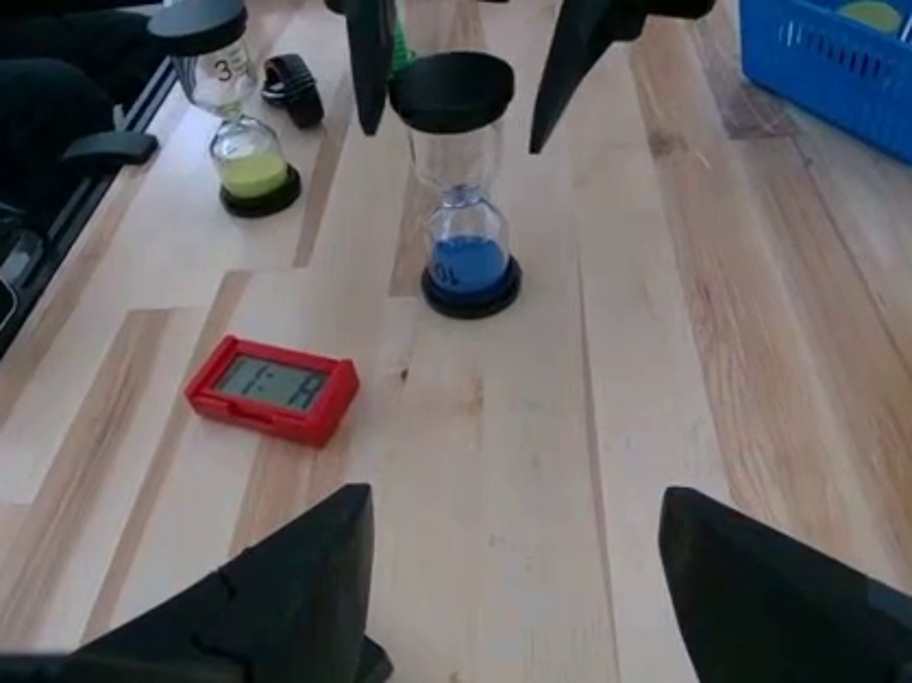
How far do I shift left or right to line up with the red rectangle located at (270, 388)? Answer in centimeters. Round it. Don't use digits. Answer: left eight centimetres
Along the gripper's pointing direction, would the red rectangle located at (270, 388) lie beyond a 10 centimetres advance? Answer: yes
